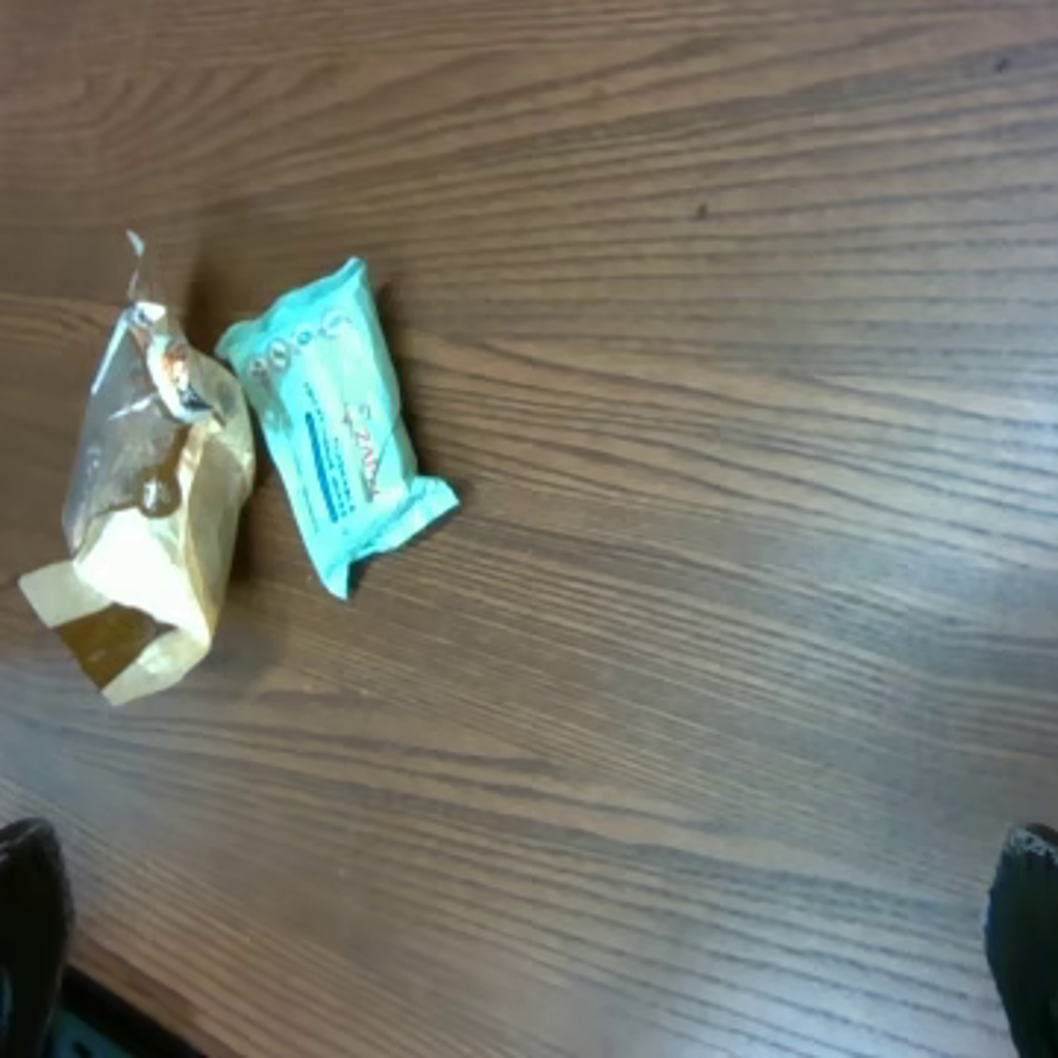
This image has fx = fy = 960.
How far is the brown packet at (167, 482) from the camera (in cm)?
39.9
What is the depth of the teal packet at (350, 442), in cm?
42.0
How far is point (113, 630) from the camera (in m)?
0.417
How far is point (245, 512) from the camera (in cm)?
46.8
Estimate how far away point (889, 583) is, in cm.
32.0
